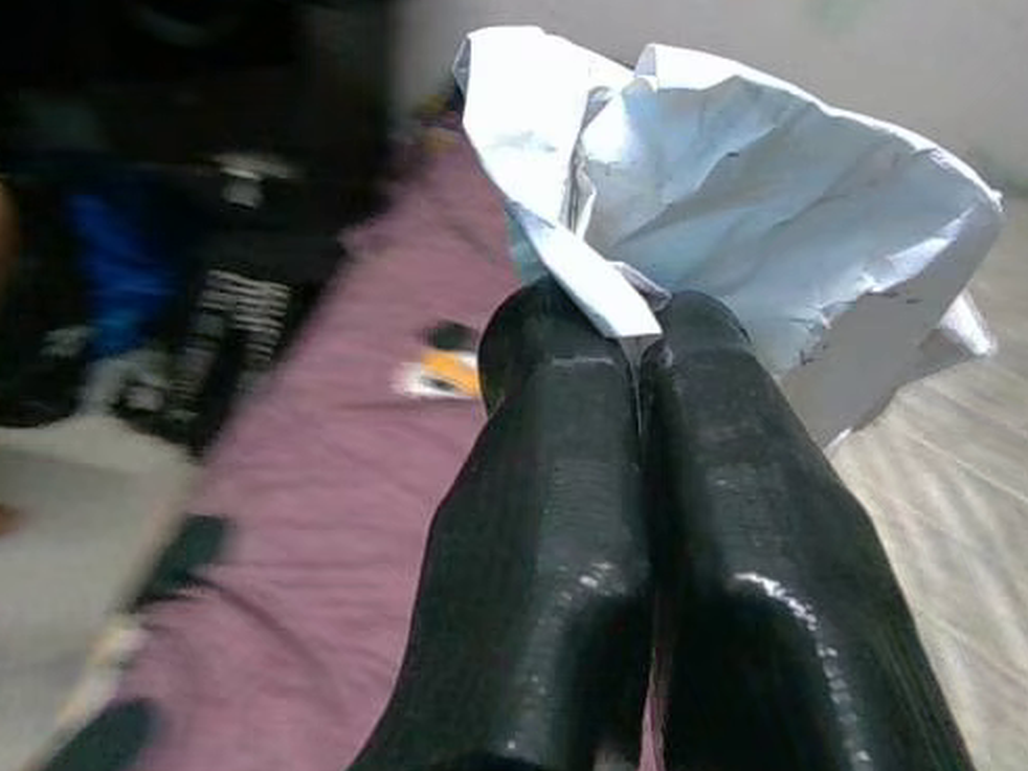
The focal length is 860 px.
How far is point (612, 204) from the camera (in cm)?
11.0
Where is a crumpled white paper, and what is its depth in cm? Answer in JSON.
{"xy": [763, 225], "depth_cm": 11.2}
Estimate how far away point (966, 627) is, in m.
0.587
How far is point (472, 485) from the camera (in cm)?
6.6
